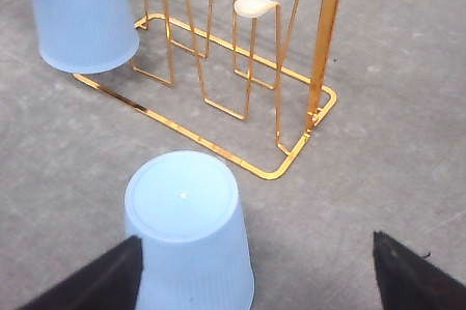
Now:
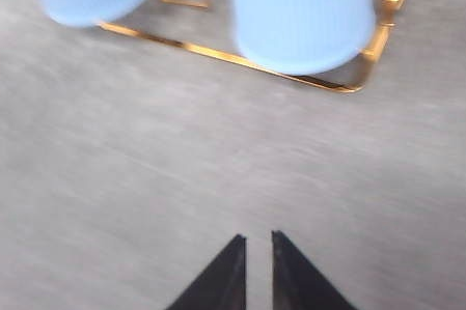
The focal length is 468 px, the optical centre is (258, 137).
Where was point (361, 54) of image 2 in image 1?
[283, 152]
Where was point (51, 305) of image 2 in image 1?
out of view
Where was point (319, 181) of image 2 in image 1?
hidden
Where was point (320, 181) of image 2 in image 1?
hidden
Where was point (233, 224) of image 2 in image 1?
hidden
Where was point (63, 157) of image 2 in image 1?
[14, 178]
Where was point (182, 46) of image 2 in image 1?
[141, 109]
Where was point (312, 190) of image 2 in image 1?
hidden
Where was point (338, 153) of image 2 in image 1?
[250, 225]
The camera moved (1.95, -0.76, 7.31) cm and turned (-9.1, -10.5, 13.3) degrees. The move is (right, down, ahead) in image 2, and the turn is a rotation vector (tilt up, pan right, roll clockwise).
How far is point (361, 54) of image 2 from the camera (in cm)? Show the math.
In image 1: (283, 152)
Lens distortion: small
With the camera's turn undone = (283, 152) rotated by (9.1, 10.5, -13.3) degrees = (365, 61)
Parallax in y = 61 - 54 = 7 px, too small to triangulate
Depth by eye: about 31.4 cm
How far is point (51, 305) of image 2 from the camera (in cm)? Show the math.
In image 1: out of view, so can't triangulate
Depth by eye: about 26.5 cm
